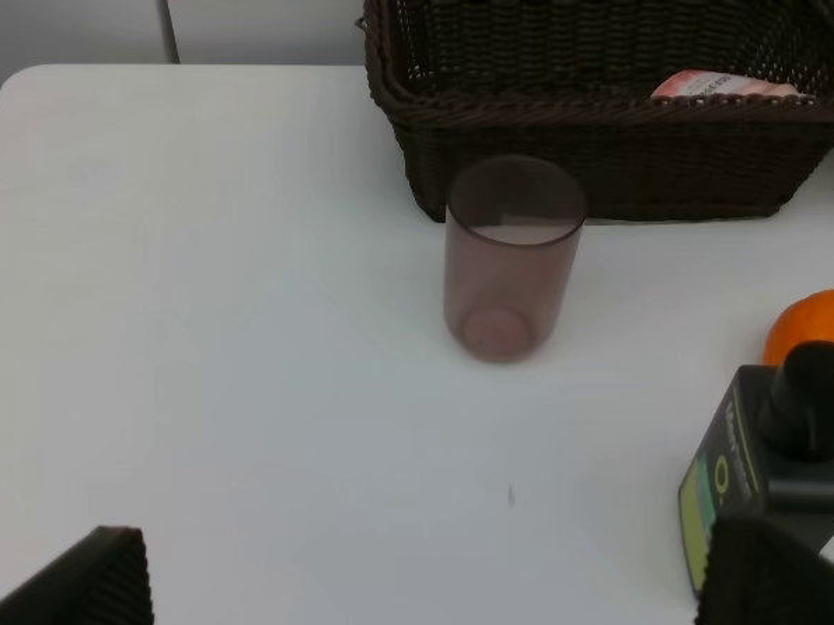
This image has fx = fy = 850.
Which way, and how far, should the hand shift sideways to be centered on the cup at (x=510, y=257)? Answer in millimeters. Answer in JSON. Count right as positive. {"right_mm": 49}
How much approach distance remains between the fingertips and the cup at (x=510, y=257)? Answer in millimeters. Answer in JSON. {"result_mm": 279}
